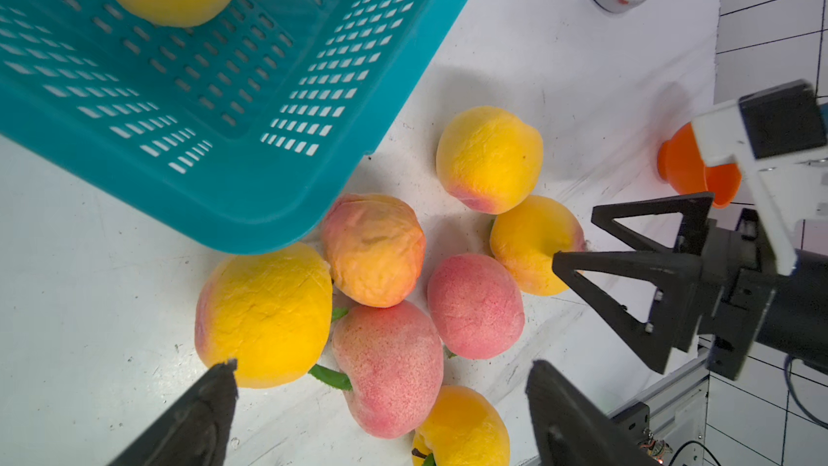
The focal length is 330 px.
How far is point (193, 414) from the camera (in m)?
0.08
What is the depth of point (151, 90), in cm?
18.7
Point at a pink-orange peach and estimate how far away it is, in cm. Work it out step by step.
Location: (385, 341)
Edge pixels: (350, 378), (443, 355)
Size in the image = √((443 − 350)² + (378 − 355)²) = 96 px
Physical size ≈ 6.2 cm
Depth = focal length × physical size / size in the image = 330 × 6.2 / 96 = 21.3 cm
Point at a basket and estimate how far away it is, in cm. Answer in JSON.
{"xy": [222, 122], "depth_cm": 20.7}
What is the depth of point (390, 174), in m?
0.27
